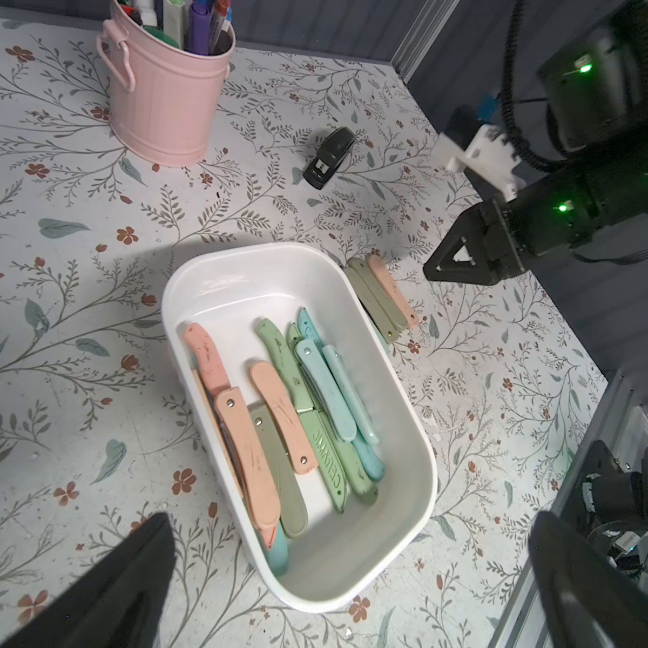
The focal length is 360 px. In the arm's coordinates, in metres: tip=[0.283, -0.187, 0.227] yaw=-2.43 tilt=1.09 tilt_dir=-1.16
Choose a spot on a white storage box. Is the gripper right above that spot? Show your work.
White storage box: pixel (237, 287)
Where the gripper would land: (199, 548)
Error right in the image ≈ -0.010 m (as if seen from straight overhead; perspective puts the point's pixel right of the landing spot)
Error up in the image ≈ 0.191 m
Image right, in the arm's axes = (cos(yaw), sin(yaw)) = (cos(-2.43), sin(-2.43)) = (-0.757, -0.653)
Image up, in the arm's axes = (-sin(yaw), cos(yaw)) = (0.653, -0.757)
Move = error right × image right + error up × image up = -0.010 × (-0.757, -0.653) + 0.191 × (0.653, -0.757) = (0.132, -0.138) m
Goal = tip + move = (0.283, -0.187) + (0.132, -0.138) = (0.415, -0.325) m
Distance to move = √(0.132² + (-0.138)²) = 0.191 m
Lined up (within 0.02 m)? 0.191 ≥ 0.02, so no
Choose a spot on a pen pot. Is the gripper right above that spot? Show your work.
Pen pot: pixel (164, 86)
Where the gripper would land: (199, 548)
Error right in the image ≈ -0.105 m
Error up in the image ≈ 0.307 m
Image right, in the arm's axes = (cos(yaw), sin(yaw)) = (cos(-2.43), sin(-2.43)) = (-0.757, -0.653)
Image up, in the arm's axes = (-sin(yaw), cos(yaw)) = (0.653, -0.757)
Move = error right × image right + error up × image up = -0.105 × (-0.757, -0.653) + 0.307 × (0.653, -0.757) = (0.280, -0.164) m
Goal = tip + move = (0.283, -0.187) + (0.280, -0.164) = (0.563, -0.351) m
Distance to move = √(0.280² + (-0.164)²) = 0.324 m
Lined up (within 0.02 m)? 0.324 ≥ 0.02, so no
